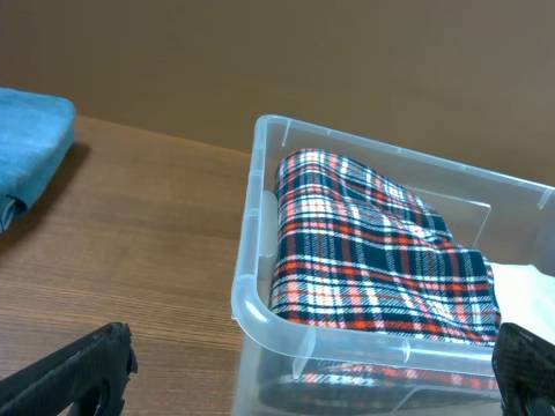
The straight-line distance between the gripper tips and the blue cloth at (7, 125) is 44 cm.
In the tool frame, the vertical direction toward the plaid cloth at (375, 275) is down.
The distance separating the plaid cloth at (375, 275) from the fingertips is 16 cm.
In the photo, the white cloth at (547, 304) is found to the right of the gripper.
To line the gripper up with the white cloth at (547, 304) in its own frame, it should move 22 cm to the right and 16 cm down.
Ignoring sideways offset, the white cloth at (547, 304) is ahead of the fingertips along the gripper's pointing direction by 20 cm.
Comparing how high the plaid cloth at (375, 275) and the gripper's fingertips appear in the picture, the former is higher.
